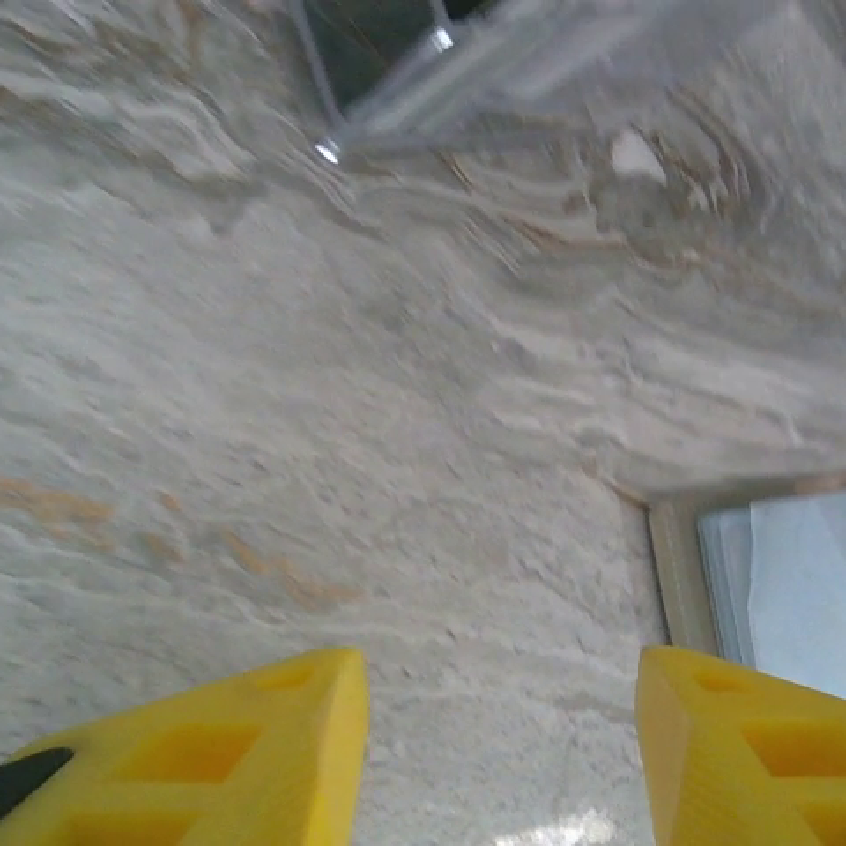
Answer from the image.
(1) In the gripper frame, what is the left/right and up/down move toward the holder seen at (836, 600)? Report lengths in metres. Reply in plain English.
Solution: The in-plane displacement from the gripper axis to the holder seen at (836, 600) amounts to 0.110 m right and 0.076 m down.
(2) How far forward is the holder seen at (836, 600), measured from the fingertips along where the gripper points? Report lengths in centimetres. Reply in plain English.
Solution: Depth-wise, along the approach, the holder seen at (836, 600) lies in front of the fingers by 11.0 cm.
